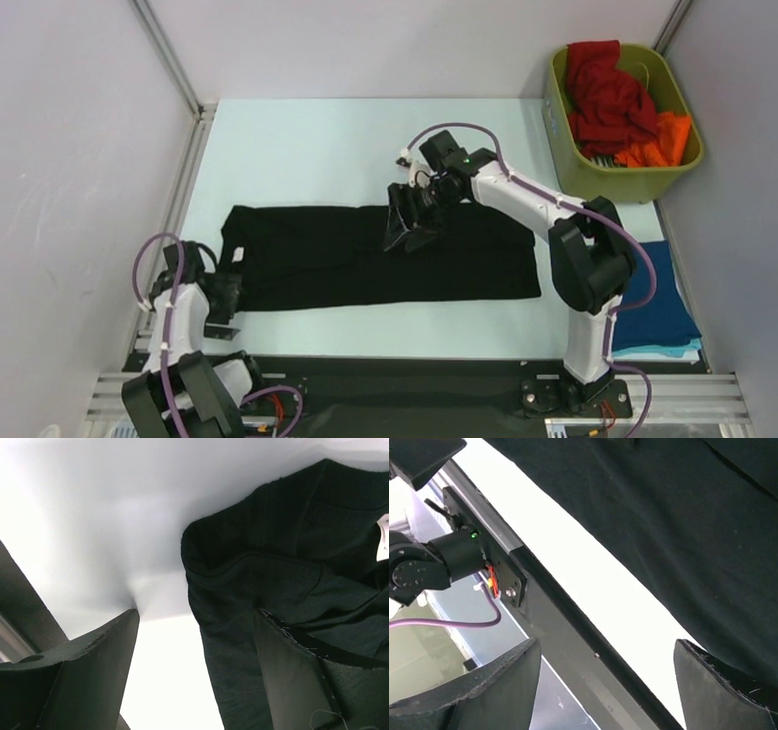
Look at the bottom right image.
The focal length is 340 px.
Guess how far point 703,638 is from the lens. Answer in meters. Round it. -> I'd estimate 0.25 meters.
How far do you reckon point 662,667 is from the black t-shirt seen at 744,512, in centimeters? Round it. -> Somewhere around 17 centimeters.
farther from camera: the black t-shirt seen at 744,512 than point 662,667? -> No
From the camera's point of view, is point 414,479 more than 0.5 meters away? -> No
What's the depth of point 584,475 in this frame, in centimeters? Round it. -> I'd estimate 28 centimeters.
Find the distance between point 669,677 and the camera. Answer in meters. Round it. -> Approximately 0.31 meters.
